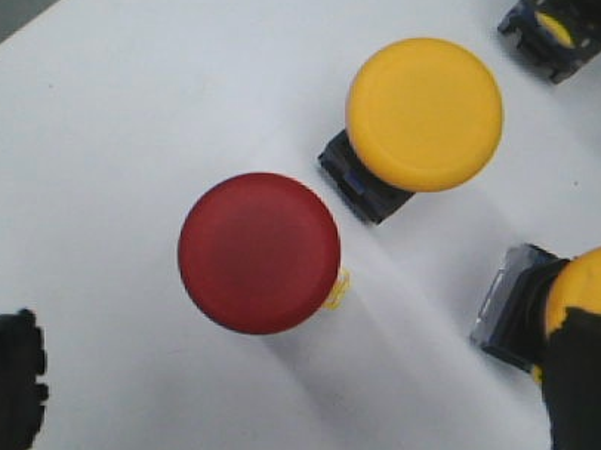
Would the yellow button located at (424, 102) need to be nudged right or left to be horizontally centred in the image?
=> Left
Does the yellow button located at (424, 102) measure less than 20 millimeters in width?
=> No
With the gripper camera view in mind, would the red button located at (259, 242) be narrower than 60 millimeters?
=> Yes
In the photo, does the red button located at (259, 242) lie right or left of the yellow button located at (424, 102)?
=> Left
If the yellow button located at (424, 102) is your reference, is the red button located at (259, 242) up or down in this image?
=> Down
